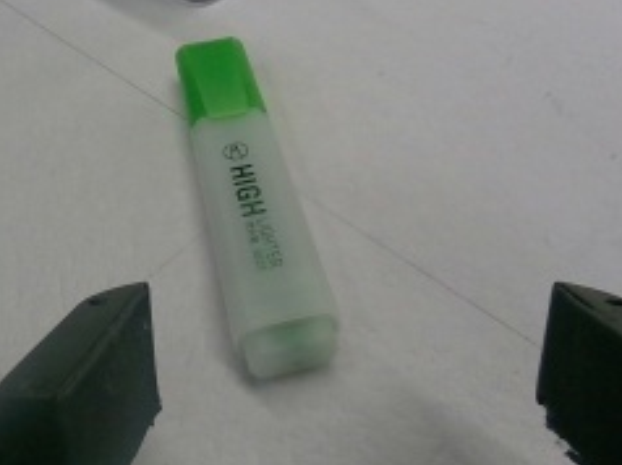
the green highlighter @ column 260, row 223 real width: 27 millimeters
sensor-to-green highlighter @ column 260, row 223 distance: 145 millimeters
